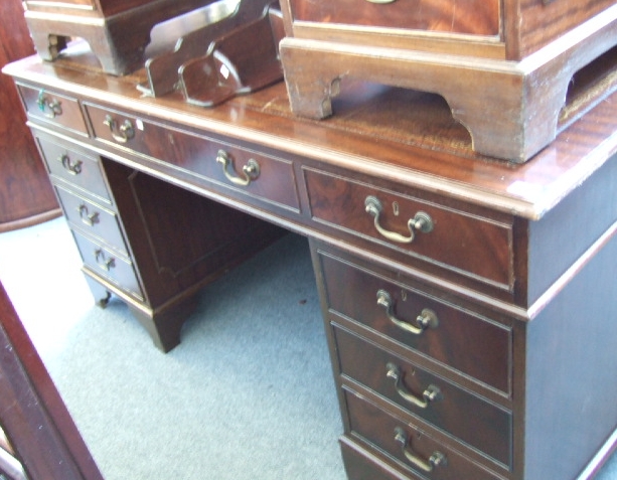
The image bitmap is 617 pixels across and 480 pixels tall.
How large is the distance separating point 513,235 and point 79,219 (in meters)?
1.52

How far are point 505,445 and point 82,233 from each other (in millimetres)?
1449

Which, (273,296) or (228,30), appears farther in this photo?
(273,296)

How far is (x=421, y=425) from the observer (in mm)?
1165

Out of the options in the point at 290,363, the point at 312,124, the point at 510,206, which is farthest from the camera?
the point at 290,363

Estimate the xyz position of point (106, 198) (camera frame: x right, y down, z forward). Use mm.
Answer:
(-543, -111, 1746)

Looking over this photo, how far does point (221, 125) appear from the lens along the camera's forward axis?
114 centimetres

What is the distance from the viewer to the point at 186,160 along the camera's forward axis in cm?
130

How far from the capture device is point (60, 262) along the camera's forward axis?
253 centimetres

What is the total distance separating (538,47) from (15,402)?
0.82 meters

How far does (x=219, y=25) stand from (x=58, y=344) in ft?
3.93

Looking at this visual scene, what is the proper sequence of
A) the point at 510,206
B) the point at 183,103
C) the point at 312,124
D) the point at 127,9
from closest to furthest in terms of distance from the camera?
1. the point at 510,206
2. the point at 312,124
3. the point at 183,103
4. the point at 127,9

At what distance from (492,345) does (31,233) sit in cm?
235

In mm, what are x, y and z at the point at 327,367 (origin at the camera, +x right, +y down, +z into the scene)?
(52, 348, 1771)

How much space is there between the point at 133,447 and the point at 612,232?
1.24 m

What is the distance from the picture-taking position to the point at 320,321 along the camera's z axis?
1.95 metres

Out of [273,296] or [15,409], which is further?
[273,296]

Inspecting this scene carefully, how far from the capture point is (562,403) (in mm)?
1074

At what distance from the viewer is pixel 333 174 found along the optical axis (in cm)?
99

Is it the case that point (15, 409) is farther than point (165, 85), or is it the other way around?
point (165, 85)

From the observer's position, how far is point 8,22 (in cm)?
248

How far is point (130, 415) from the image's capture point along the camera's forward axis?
1.75m

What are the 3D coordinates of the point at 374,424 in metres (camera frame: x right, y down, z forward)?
(0.13, 0.36, 1.28)
